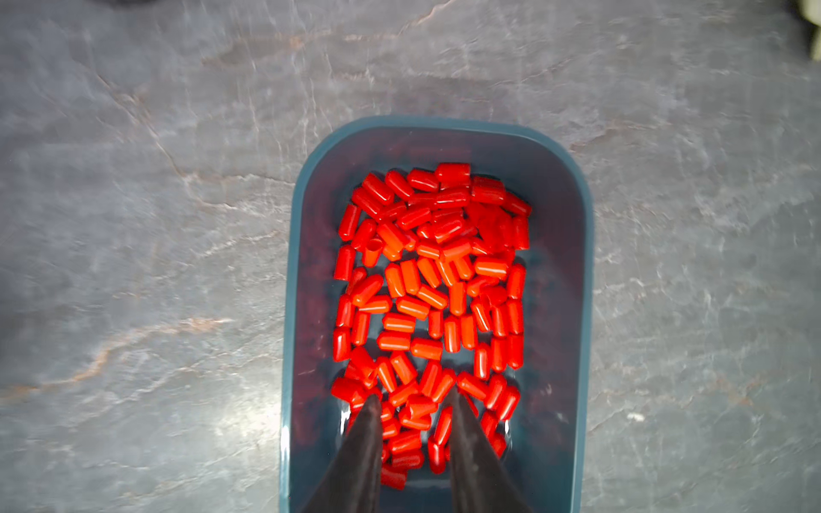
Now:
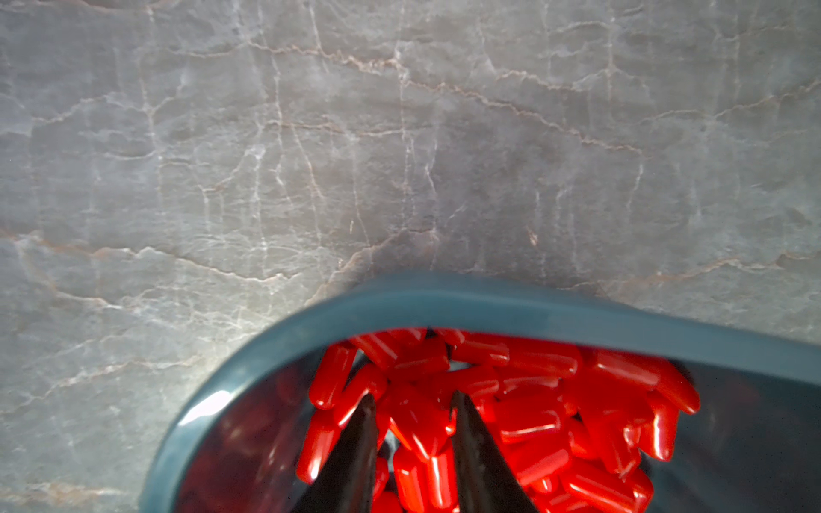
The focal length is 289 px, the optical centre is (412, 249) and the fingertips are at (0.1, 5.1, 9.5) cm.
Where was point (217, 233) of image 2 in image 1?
[286, 163]
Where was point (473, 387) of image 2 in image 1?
[421, 206]
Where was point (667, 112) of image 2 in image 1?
[498, 82]
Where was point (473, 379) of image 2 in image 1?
[420, 202]
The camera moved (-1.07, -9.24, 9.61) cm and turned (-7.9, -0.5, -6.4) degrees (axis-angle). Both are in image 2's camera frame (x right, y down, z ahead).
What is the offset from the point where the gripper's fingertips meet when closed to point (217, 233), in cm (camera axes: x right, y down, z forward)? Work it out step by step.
Same point in image 1: (286, 163)
Lens distortion: small, but non-square pixels can throw off triangulation
Depth by eye ≈ 10.7 cm
Right of the camera = (x - centre x) * depth / focal length = (217 - 412) * 10.7 / 289 = -7.2 cm
Down from the camera = (y - centre y) * depth / focal length = (233 - 249) * 10.7 / 289 = -0.6 cm
Offset = (right, down, depth) - fingertips = (-7.2, -0.6, 10.7) - (0.1, 5.1, 9.5) = (-7.3, -5.7, 1.2) cm
Between the fingers? no
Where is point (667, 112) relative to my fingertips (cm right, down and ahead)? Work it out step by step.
Same point in image 1: (498, 82)
Lens distortion: small
Corrected for the turn = (498, 82) rotated by (7.9, 0.5, 6.4) degrees = (531, 36)
Disparity in x = 531 - 667 = -136 px
Pixels from centre = 531 - 412 = 119 px
Depth = (focal length * move right - pixels from centre * move ahead) / disparity = (289 * (-1.07) - 119 * 9.61) / (-136) = (-309.23 - 1143.59) / (-136) = -1452.82 / (-136) = 10.7 cm
Right of the camera ≈ 9.5 cm
Down from the camera ≈ -4.8 cm
Offset = (right, down, depth) - fingertips = (9.5, -4.8, 10.7) - (0.1, 5.1, 9.5) = (9.4, -9.9, 1.2) cm
Between the fingers? no
